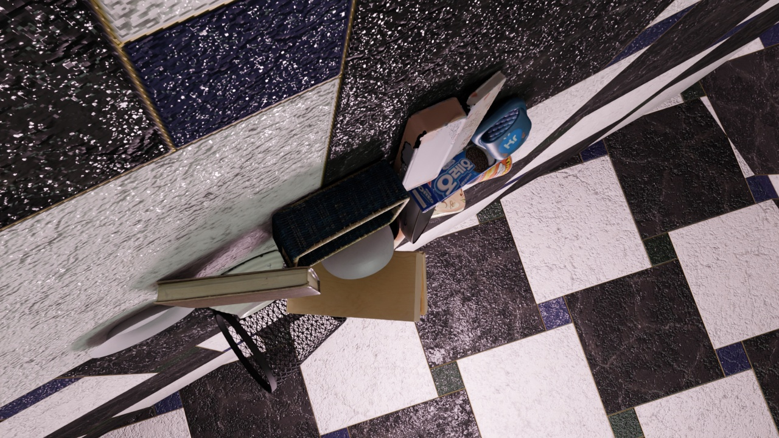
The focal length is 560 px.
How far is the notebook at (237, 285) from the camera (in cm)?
83.4
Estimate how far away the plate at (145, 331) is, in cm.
90.2
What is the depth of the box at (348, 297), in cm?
105.8
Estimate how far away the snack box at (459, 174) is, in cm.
102.6
